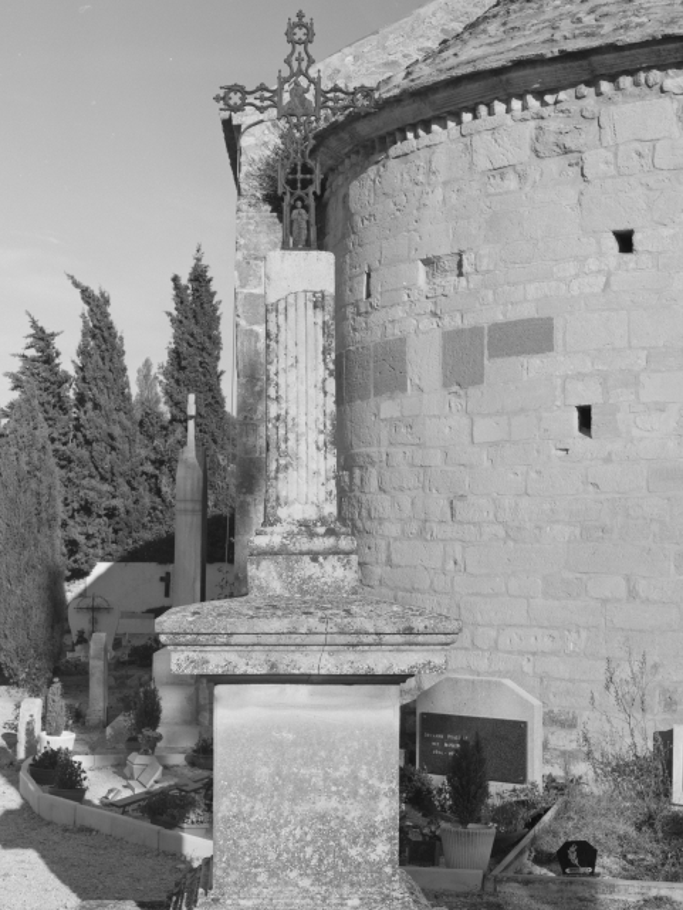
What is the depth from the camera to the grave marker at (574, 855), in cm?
739.8
